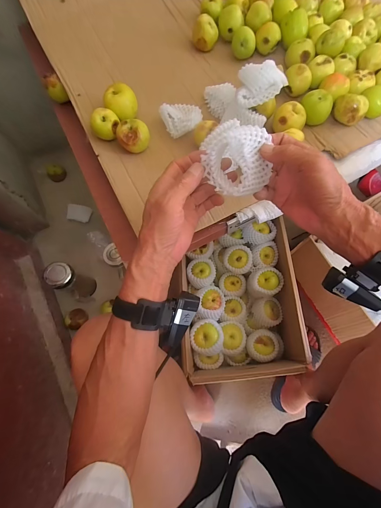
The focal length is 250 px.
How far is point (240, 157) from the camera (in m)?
0.265
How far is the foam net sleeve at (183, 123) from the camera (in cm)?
50.4
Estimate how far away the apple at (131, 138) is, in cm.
47.7
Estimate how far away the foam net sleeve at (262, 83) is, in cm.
45.5
